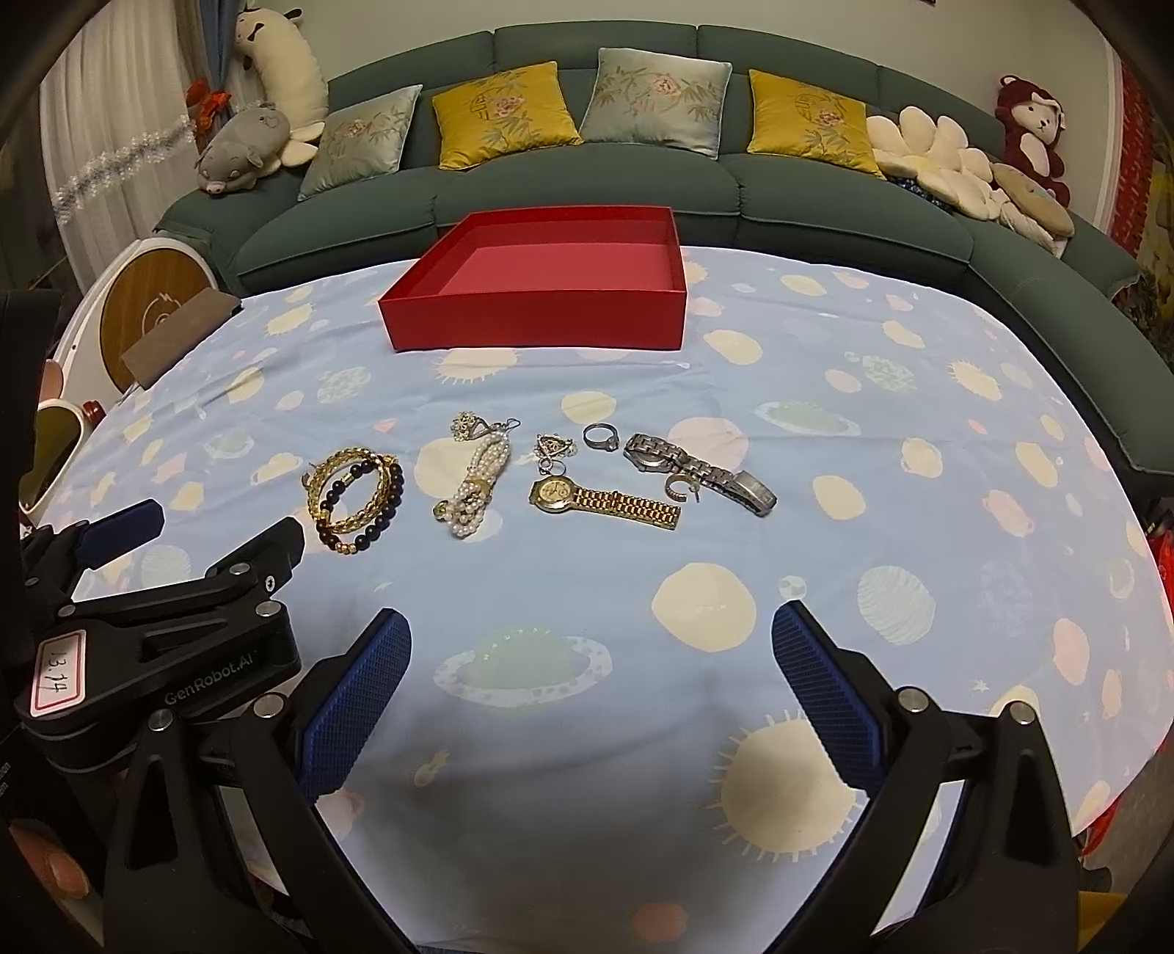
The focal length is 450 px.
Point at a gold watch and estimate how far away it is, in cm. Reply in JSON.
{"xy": [556, 494], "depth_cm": 23.9}
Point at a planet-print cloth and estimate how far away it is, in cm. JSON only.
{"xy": [593, 763], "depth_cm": 15.0}
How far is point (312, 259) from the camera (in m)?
0.940
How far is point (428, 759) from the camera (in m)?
0.150
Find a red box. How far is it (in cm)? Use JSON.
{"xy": [560, 276], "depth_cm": 42.7}
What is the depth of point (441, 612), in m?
0.198
